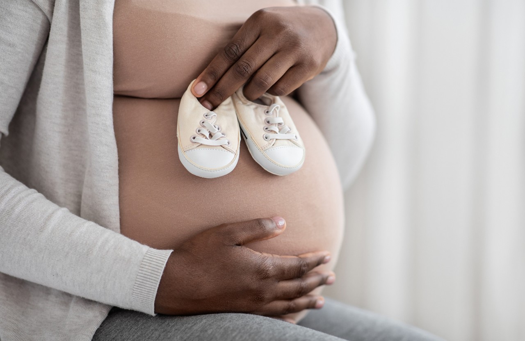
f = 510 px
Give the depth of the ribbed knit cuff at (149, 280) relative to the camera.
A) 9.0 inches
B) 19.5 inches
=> B)
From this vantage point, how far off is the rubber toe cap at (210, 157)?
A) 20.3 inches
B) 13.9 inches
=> A)
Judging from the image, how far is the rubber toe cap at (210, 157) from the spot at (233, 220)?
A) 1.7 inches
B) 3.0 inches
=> B)
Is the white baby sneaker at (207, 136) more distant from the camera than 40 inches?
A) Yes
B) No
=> B)
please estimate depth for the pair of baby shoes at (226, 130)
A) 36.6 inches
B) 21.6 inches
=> B)
